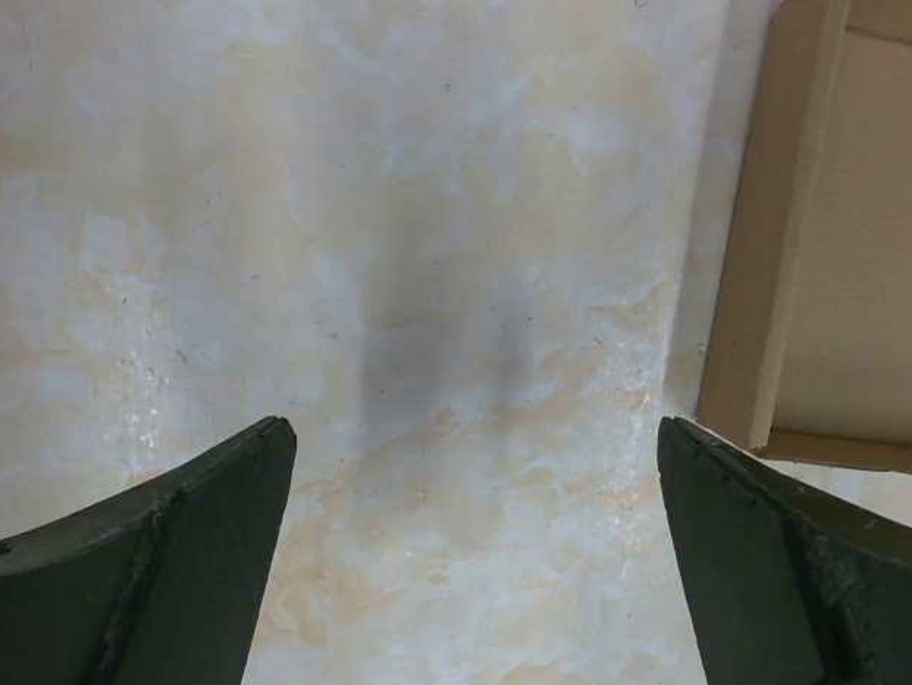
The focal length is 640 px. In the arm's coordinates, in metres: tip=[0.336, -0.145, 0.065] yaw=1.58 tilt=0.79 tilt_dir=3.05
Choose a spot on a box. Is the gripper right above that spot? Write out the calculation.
Box: pixel (896, 360)
Spot straight below the gripper: (455, 401)
Error right in the picture ~ 0.150 m
Error up in the picture ~ 0.012 m
Picture right, in the arm's axes = (cos(yaw), sin(yaw)) = (cos(1.58), sin(1.58)) = (-0.009, 1.000)
Picture up, in the arm's axes = (-sin(yaw), cos(yaw)) = (-1.000, -0.009)
Move = error right * picture right + error up * picture up = 0.150 * (-0.009, 1.000) + 0.012 * (-1.000, -0.009) = (-0.013, 0.150) m
Goal = tip + move = (0.336, -0.145) + (-0.013, 0.150) = (0.323, 0.005) m
Length of the move = sqrt((-0.013)**2 + 0.150**2) = 0.151 m
Lined up (within 0.02 m)? 0.151 >= 0.02, so no
